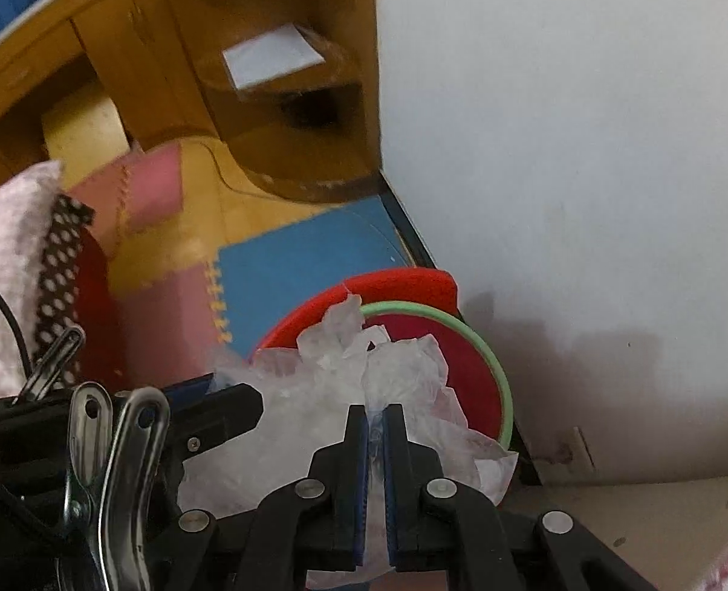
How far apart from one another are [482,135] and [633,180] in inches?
9.90

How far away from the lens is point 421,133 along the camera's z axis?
2.101ft

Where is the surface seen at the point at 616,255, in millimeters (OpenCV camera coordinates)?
(246, -43, 305)

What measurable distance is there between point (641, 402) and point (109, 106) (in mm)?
2035

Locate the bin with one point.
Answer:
[476,377]

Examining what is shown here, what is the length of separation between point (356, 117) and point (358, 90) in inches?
3.78

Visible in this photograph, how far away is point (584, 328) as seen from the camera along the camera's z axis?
38.8 cm

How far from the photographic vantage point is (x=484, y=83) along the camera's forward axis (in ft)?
1.324

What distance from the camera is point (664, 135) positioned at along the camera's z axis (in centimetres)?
19.9

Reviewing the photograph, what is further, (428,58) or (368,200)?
(368,200)

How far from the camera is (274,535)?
0.199ft

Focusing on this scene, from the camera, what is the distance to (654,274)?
26.0 cm

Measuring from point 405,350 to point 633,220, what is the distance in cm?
26.6

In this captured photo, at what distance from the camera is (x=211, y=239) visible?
1.129 m

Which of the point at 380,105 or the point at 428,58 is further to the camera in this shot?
the point at 380,105

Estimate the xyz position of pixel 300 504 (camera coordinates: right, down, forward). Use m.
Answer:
(-0.014, 0.045, 0.071)

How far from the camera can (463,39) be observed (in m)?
0.395

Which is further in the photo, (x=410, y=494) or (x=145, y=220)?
(x=145, y=220)

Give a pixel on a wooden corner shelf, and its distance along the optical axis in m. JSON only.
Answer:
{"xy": [287, 84], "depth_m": 0.775}
